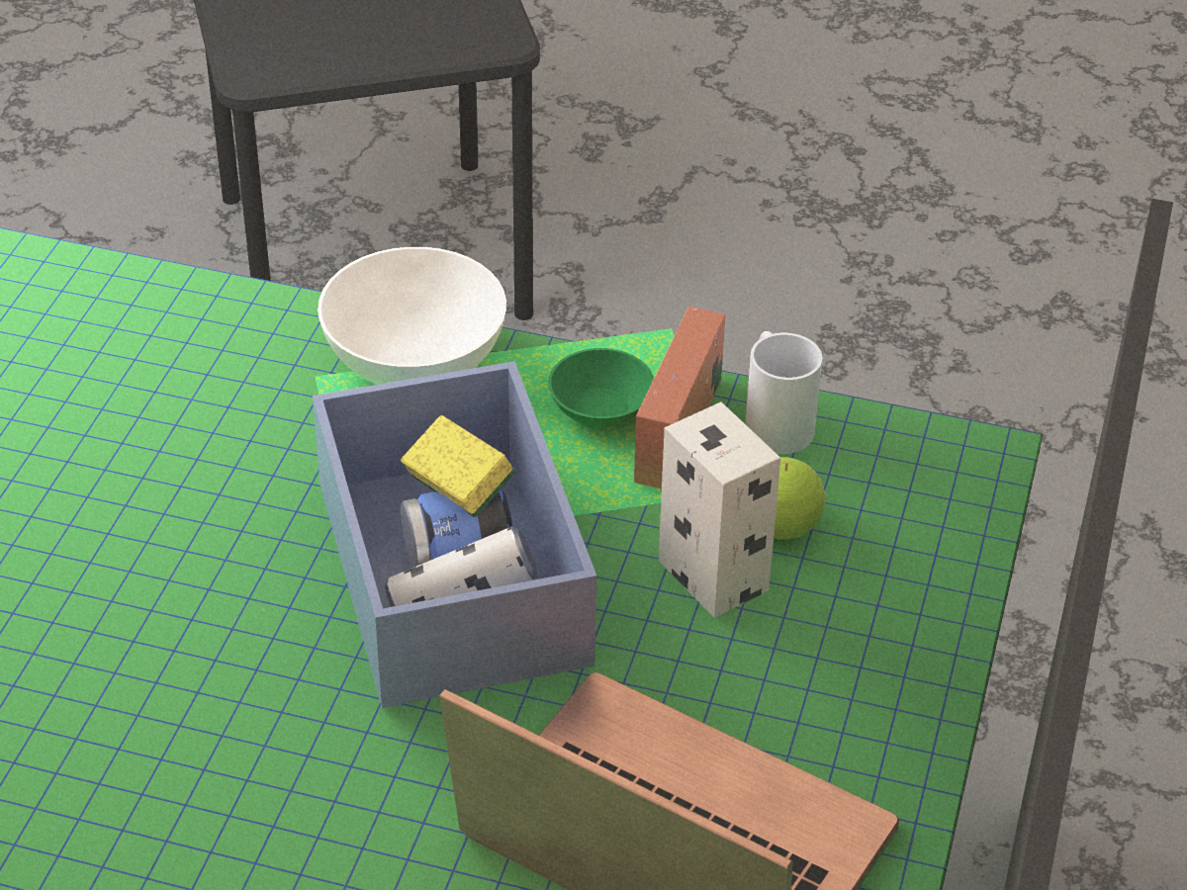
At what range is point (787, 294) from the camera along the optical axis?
11.664 ft

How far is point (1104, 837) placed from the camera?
2.817 metres

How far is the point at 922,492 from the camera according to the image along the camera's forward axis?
93.06 inches

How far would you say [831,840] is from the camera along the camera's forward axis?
79.97 inches

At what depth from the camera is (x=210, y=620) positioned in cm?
222.5

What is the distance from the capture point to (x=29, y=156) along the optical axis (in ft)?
12.415

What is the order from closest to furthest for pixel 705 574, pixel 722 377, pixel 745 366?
pixel 705 574, pixel 722 377, pixel 745 366

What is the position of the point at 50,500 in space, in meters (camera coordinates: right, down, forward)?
(-0.535, 0.055, 2.339)

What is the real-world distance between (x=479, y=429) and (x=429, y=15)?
1080 millimetres

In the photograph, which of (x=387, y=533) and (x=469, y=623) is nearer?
(x=469, y=623)

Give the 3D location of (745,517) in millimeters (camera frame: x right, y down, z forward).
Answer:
(139, 66, 2167)

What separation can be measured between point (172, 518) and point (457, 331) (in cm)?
38.4

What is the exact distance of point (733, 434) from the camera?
2164 millimetres

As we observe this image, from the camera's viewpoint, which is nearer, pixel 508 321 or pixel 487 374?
pixel 487 374

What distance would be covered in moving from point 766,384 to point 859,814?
19.07 inches

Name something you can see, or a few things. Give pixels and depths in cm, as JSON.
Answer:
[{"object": "box", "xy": [718, 508], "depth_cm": 214.2}]

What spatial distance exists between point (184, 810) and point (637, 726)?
40.4 cm

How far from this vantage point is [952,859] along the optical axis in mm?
2790
